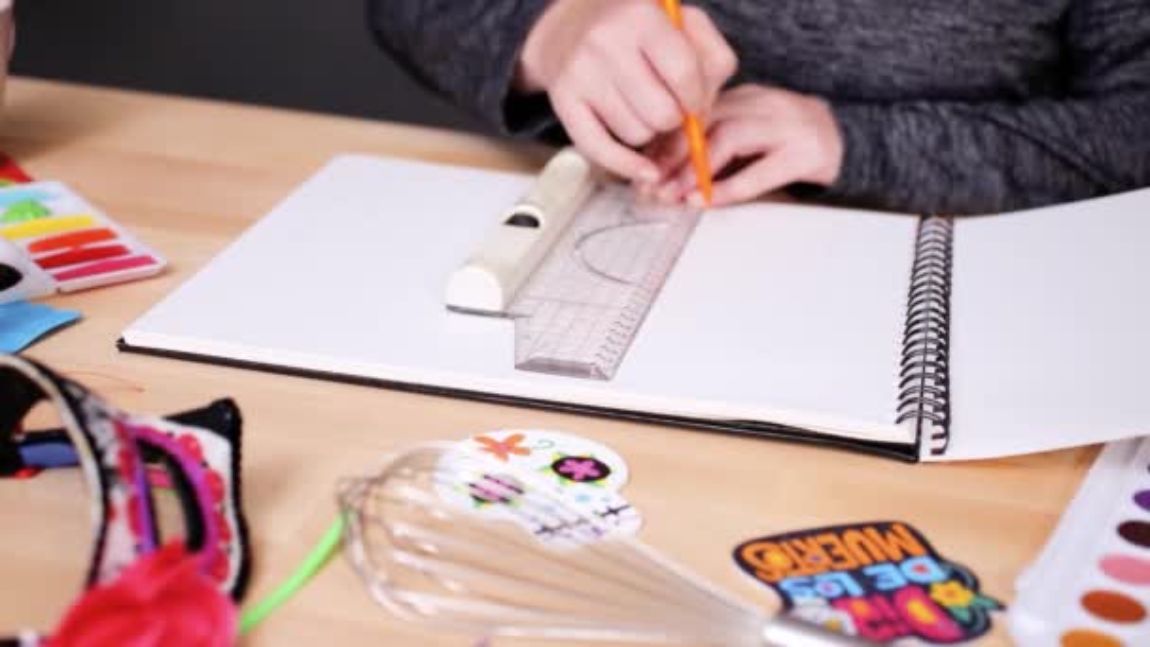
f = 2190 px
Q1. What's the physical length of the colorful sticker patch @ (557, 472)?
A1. Approximately 3.3 inches

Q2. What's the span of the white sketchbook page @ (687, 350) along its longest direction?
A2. Approximately 14.6 inches

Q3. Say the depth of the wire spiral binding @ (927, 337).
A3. Approximately 40.8 inches

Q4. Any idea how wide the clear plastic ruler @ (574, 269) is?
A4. Approximately 3.6 inches

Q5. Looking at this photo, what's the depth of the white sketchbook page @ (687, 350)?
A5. Approximately 40.6 inches

